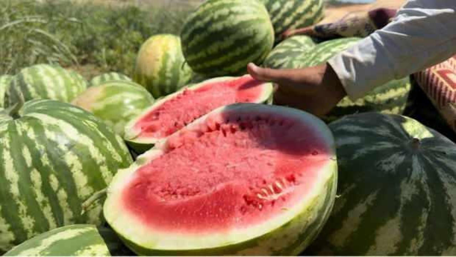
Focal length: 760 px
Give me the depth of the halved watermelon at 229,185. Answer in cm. About 98.9 cm.
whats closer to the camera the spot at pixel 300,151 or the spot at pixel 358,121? The spot at pixel 300,151.
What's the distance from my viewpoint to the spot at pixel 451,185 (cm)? About 110.7 cm.
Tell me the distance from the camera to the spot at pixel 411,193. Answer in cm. About 108.2 cm.
